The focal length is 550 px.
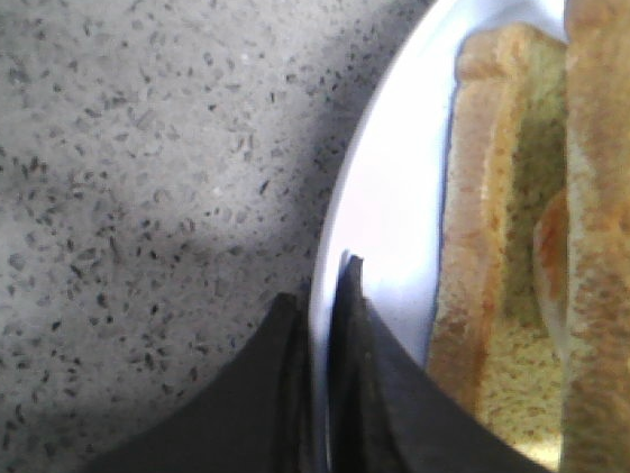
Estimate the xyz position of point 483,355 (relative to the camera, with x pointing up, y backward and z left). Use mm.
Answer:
(-28, -133, -40)

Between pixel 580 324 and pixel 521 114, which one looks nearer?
pixel 580 324

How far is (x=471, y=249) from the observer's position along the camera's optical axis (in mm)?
135

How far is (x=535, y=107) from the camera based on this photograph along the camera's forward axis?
0.134 m

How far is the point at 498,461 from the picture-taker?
66 mm

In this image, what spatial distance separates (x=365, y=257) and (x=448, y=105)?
4.7 cm

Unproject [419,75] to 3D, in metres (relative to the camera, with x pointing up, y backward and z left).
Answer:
(0.042, -0.142, -0.027)

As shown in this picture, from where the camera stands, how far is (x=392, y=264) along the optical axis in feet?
0.480

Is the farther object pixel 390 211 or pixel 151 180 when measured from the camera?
pixel 390 211

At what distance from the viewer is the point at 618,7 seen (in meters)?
0.107

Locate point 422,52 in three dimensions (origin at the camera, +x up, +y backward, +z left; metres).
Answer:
(0.048, -0.140, -0.028)

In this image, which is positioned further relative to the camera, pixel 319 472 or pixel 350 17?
pixel 350 17

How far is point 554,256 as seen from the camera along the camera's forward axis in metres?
0.133

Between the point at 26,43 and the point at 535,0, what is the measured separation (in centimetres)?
13.0

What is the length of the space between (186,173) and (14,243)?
0.121 ft

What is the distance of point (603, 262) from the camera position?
0.340ft

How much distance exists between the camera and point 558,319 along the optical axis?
0.133 metres

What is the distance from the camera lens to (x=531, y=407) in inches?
5.52

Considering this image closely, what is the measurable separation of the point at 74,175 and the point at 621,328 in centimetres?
11.0

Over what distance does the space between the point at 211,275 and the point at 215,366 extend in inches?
0.83

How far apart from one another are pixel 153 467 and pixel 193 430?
0.39 inches
